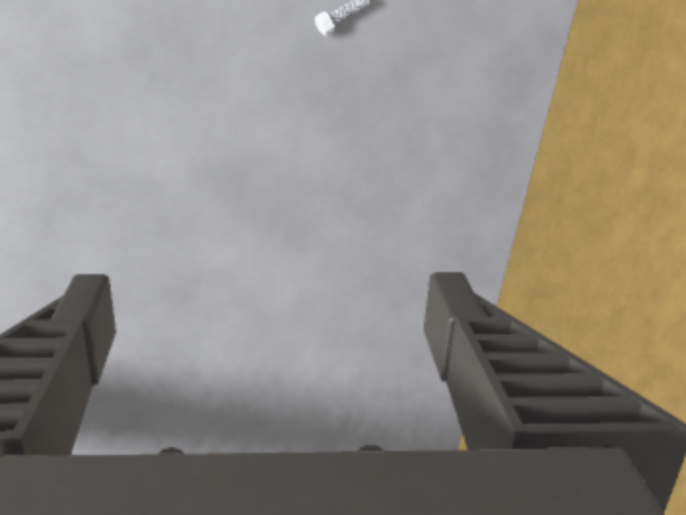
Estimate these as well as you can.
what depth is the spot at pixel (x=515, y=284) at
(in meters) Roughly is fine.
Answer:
The camera is 1.49 m from the spot at pixel (x=515, y=284).
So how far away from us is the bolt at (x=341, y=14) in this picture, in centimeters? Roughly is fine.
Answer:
Roughly 42 cm from the viewpoint.
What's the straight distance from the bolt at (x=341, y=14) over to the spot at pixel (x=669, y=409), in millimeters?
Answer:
About 1684 mm, straight-line.
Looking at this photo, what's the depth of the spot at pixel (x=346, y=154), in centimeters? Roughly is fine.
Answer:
It's 46 cm away.
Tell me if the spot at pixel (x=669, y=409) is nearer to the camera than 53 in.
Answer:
No
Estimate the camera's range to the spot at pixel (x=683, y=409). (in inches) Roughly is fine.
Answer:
Around 70 in.
